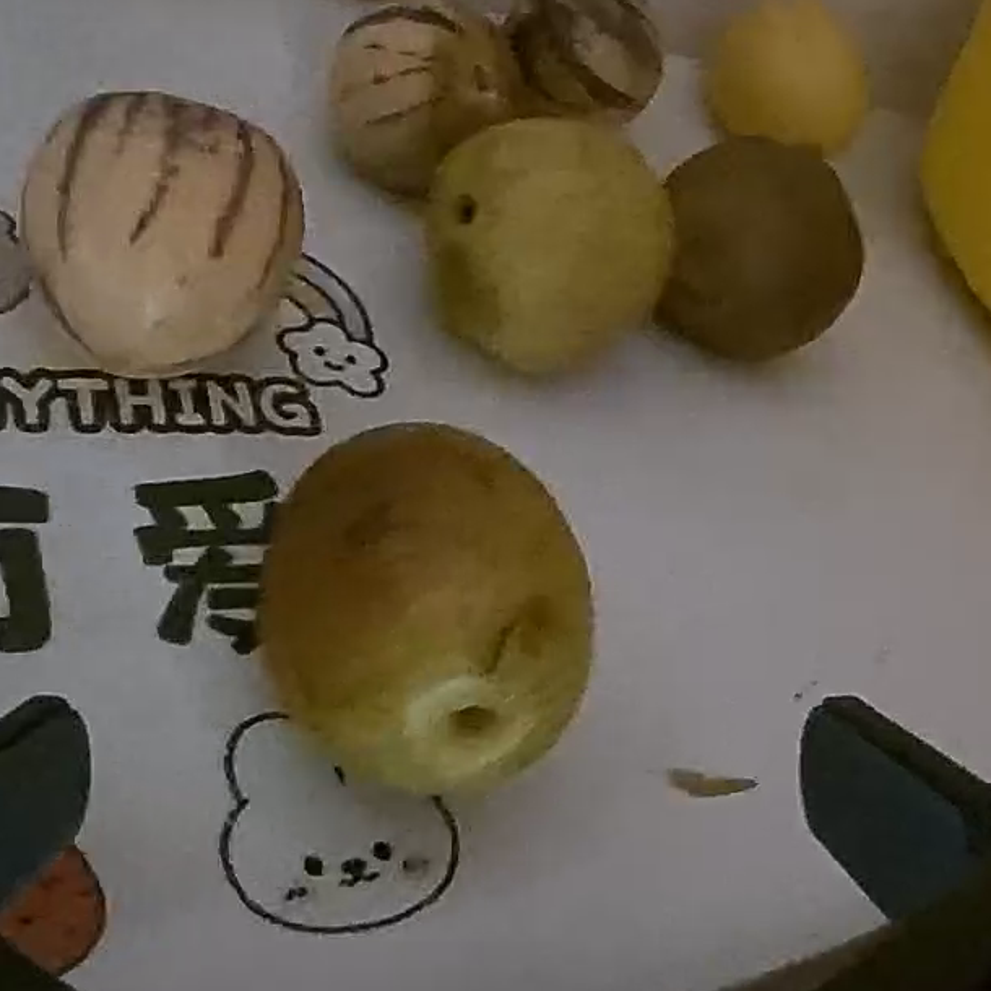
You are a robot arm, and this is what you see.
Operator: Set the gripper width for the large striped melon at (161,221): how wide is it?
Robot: Approximately 53mm
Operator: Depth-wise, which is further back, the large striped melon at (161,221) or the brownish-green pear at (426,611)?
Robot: The large striped melon
